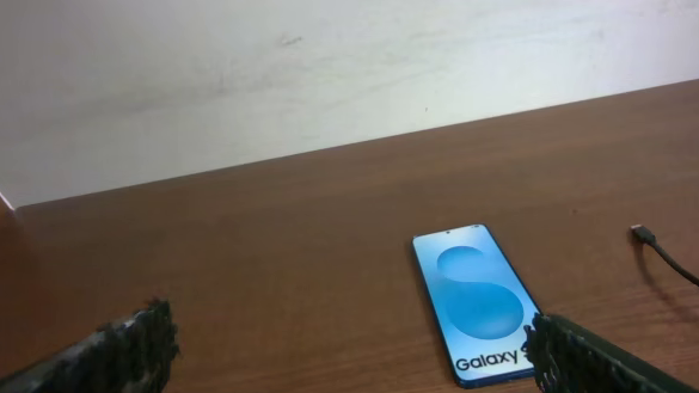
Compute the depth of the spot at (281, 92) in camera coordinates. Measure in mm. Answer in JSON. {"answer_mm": 576}
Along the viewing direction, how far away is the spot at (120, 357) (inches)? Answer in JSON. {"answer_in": 3.2}
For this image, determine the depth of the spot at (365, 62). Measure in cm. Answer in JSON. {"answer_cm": 56.1}
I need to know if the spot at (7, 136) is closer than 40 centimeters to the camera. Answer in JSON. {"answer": false}
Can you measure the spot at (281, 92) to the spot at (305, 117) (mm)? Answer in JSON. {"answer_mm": 51}
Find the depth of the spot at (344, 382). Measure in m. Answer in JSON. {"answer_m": 0.272}
